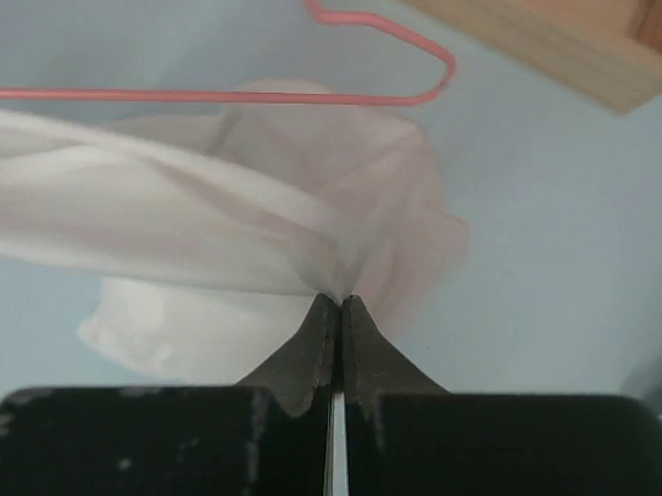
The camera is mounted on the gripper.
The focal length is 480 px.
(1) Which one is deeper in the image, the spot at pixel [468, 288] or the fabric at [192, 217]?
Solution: The spot at pixel [468, 288].
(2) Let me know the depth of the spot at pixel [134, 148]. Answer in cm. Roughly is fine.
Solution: 17 centimetres.
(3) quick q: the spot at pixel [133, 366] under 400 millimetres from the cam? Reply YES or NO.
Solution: YES.
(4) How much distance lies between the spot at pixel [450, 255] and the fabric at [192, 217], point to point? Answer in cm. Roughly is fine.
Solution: 20 centimetres.
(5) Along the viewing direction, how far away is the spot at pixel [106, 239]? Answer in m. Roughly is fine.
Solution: 0.17 metres.
